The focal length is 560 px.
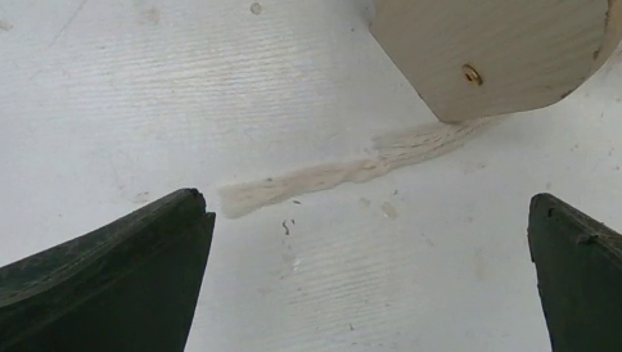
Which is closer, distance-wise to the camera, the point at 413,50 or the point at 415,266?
the point at 413,50

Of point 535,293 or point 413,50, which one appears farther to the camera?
point 535,293

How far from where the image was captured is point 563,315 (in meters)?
0.115

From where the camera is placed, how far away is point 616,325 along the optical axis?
0.087 m

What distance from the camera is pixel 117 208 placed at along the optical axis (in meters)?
0.332

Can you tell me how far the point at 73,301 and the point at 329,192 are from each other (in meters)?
0.250

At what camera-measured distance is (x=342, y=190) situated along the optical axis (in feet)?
1.108

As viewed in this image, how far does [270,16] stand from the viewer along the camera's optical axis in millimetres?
330

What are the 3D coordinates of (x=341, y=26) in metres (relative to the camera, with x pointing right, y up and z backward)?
(0.019, 0.091, -0.332)

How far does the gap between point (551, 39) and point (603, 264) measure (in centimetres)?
9.4

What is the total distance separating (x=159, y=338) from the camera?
0.124 m

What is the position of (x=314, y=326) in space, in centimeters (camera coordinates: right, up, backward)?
(0.3, -9.0, -34.1)

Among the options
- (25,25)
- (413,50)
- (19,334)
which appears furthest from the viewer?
(25,25)

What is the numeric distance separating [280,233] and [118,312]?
0.760 feet

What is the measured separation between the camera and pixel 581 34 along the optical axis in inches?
5.77

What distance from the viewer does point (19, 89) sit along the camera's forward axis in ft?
1.071

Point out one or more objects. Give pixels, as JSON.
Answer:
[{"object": "cream tie string", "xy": [338, 174]}]

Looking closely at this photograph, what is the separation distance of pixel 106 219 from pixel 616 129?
0.321 m
